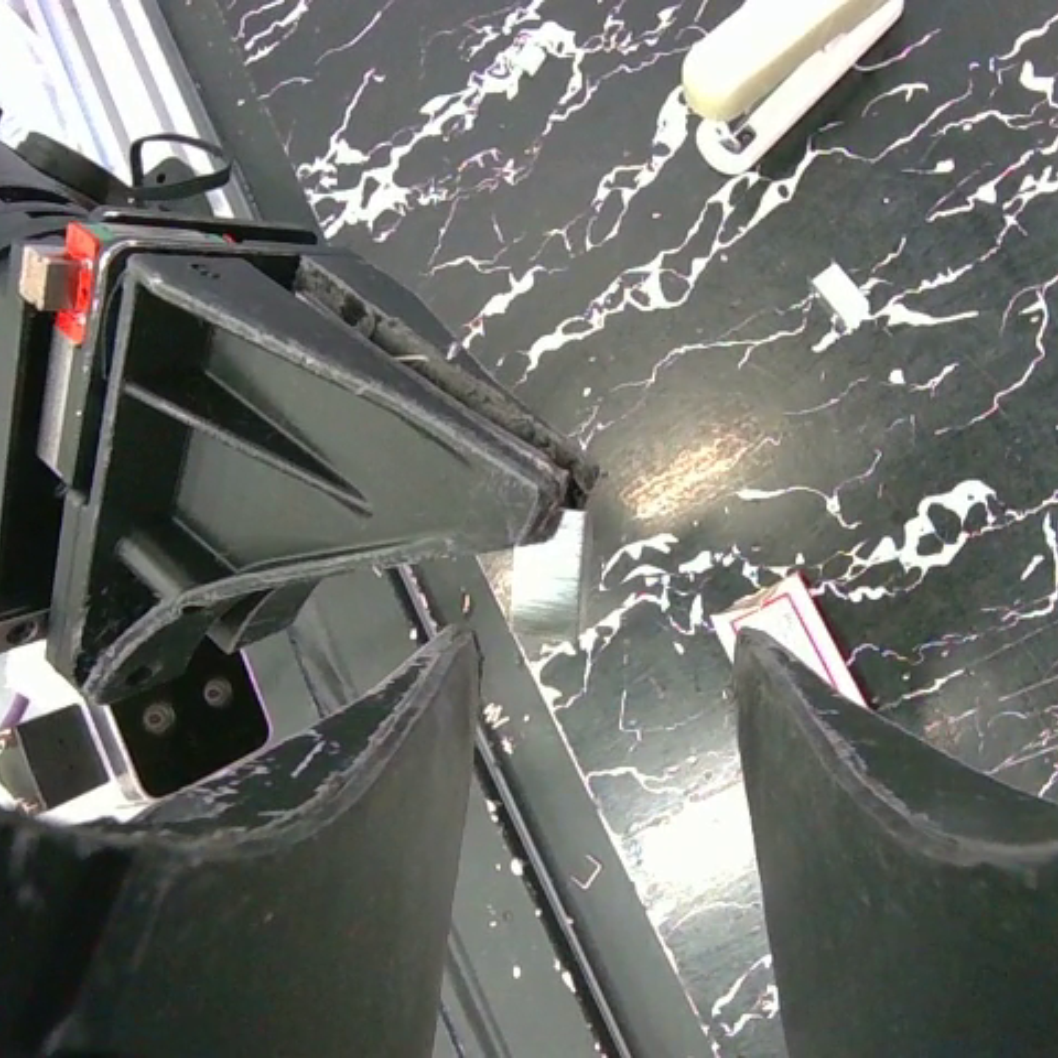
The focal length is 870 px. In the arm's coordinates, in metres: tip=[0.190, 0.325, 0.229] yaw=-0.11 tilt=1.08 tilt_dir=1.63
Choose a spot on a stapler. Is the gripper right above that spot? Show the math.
Stapler: pixel (759, 71)
Where the gripper would land: (778, 677)
Offset right in the picture ~ 0.011 m (measured parallel to the ground, though from here the point appears left of the landing spot)
Offset up in the picture ~ 0.229 m
Picture right, in the arm's axes = (cos(yaw), sin(yaw)) = (cos(-0.11), sin(-0.11)) = (0.994, -0.110)
Picture up, in the arm's axes = (-sin(yaw), cos(yaw)) = (0.110, 0.994)
Move = offset right * picture right + offset up * picture up = 0.011 * (0.994, -0.110) + 0.229 * (0.110, 0.994) = (0.036, 0.226) m
Goal = tip + move = (0.190, 0.325) + (0.036, 0.226) = (0.226, 0.551) m
Distance to move = sqrt(0.036**2 + 0.226**2) = 0.229 m
Lined up (within 0.02 m)? 0.229 >= 0.02, so no
